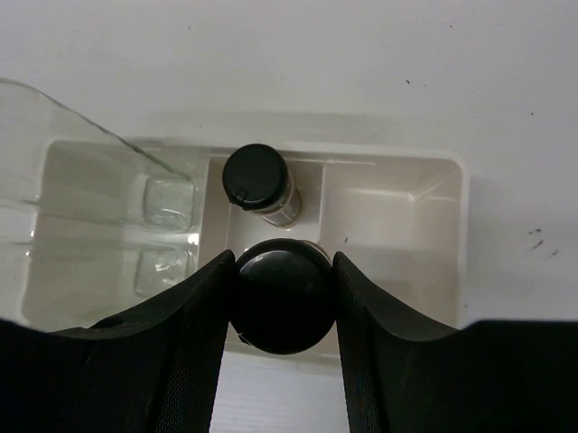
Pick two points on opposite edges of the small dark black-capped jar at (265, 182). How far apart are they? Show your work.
Physical span ≈ 3.9 cm
Opposite edges: (251, 211), (280, 154)
Apparent span = √((280 - 251)² + (211 - 154)²) = 64 px
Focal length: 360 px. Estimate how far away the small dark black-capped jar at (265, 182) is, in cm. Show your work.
Depth = focal length · physical span / apparent span = 360 · 3.9 / 64 = 21.9 cm
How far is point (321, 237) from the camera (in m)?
0.30
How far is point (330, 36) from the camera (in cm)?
33.5
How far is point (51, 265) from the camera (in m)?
0.26
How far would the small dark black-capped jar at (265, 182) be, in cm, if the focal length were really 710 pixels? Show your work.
Depth = focal length · physical span / apparent span = 710 · 3.9 / 64 = 43.3 cm
